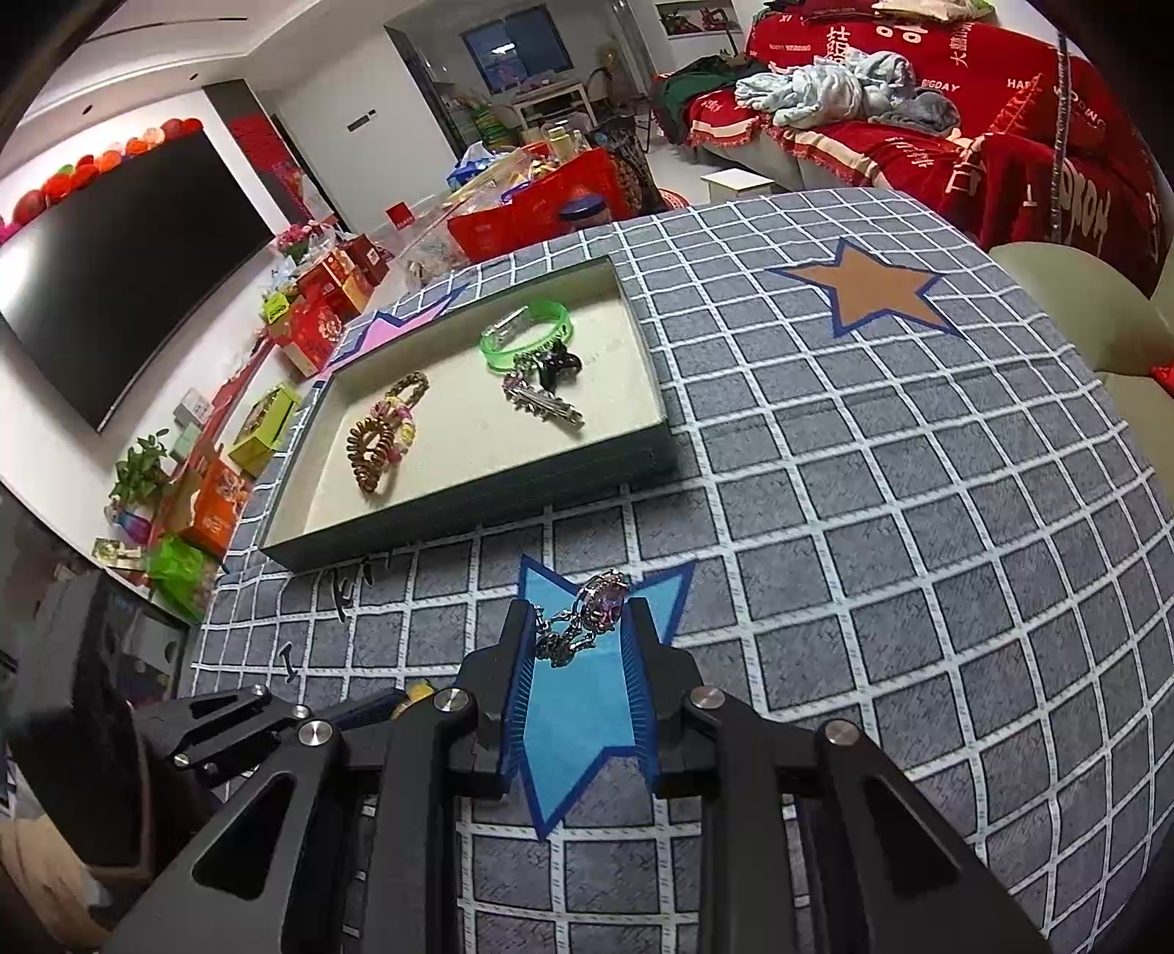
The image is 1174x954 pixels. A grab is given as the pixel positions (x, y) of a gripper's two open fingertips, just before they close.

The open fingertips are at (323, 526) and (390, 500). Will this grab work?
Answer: No

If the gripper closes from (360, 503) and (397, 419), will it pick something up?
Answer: No

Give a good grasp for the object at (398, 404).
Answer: [[347, 487], [415, 400]]

